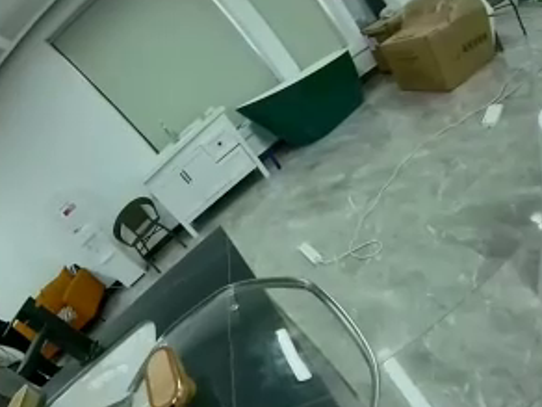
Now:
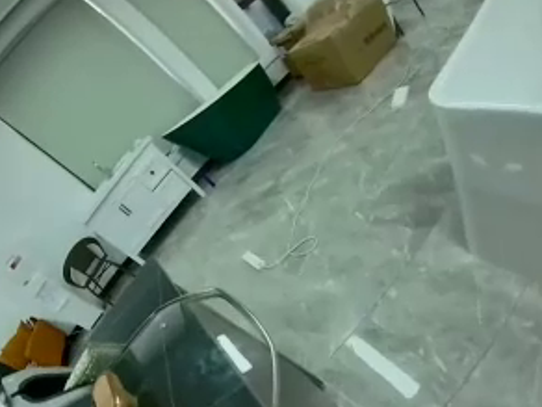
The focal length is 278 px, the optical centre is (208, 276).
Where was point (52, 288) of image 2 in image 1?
[101, 241]
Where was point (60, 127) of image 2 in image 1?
[133, 84]
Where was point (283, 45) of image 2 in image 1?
[375, 36]
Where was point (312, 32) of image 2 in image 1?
[409, 29]
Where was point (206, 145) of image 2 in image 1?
[279, 125]
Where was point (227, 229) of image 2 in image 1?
[287, 215]
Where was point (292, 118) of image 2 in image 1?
[373, 113]
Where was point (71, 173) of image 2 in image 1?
[138, 132]
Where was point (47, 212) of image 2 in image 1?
[108, 166]
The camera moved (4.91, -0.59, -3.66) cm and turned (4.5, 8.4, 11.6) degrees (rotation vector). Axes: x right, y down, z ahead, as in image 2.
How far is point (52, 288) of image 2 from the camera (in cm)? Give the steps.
In image 1: (101, 241)
Lens distortion: too large to triangulate
Estimated depth ≈ 277.0 cm
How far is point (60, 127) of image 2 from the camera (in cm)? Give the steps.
In image 1: (133, 84)
Lens distortion: too large to triangulate
Estimated depth ≈ 258.8 cm
